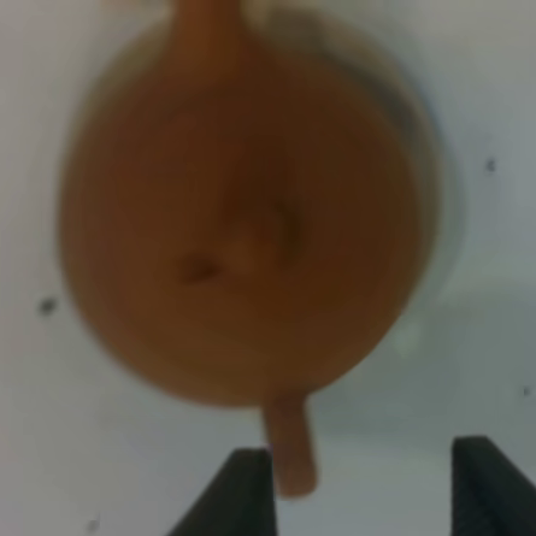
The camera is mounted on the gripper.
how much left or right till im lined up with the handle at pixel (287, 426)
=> Probably 1.2 centimeters left.
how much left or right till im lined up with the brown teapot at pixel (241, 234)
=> Probably 2.1 centimeters left.
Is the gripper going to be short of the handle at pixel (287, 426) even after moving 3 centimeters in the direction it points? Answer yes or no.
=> yes
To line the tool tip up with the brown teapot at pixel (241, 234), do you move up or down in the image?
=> I'd say up.
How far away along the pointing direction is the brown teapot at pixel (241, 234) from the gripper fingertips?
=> That'd be 5.5 centimeters.
